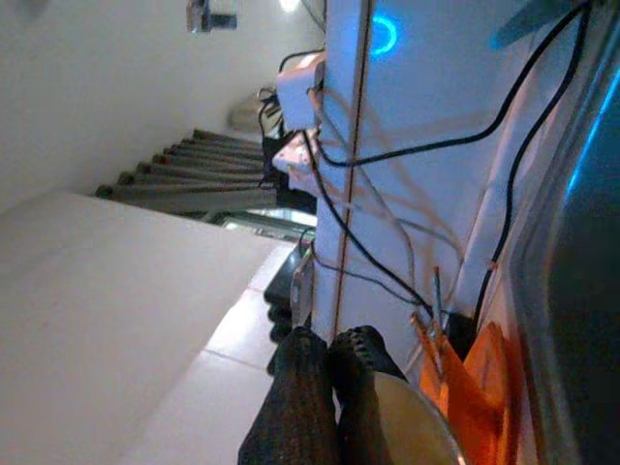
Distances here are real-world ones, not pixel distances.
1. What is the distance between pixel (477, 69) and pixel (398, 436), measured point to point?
Roughly 402 mm.
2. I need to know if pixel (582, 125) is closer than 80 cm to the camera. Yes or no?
Yes.
